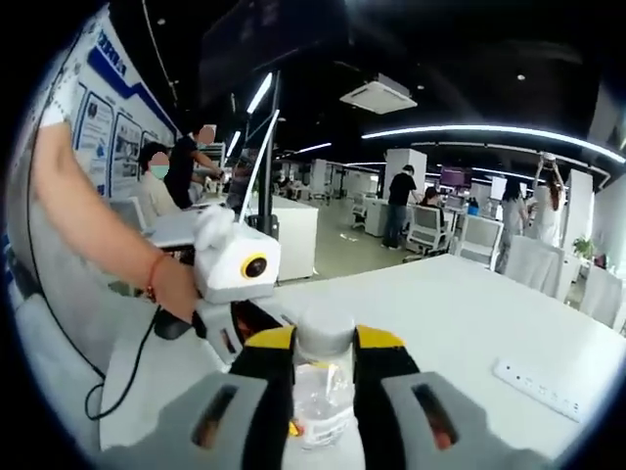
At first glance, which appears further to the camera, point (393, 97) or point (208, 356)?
point (393, 97)

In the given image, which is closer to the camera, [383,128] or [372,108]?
[372,108]

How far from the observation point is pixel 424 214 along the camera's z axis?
2407 millimetres

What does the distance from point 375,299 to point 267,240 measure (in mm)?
365

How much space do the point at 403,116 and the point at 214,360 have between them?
460.5cm

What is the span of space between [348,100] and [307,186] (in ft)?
9.141

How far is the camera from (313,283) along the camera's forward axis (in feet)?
1.695

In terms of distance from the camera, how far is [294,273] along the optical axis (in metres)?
2.032

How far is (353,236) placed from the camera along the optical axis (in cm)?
390.6

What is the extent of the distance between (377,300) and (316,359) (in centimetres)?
38.0

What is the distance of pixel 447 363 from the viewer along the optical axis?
0.811 feet

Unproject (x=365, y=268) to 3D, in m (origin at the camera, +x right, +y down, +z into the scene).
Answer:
(0.533, 0.379, 2.485)

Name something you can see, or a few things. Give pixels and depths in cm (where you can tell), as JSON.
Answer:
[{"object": "bottle", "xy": [325, 345], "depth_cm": 10.5}, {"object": "power strip", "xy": [541, 390]}]

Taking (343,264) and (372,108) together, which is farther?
(372,108)

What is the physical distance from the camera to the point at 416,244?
8.565 ft

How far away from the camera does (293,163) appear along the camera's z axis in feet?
16.844

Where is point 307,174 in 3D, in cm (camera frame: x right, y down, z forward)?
(-38.6, -168.8, 530.5)

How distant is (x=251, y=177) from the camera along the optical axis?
346 mm
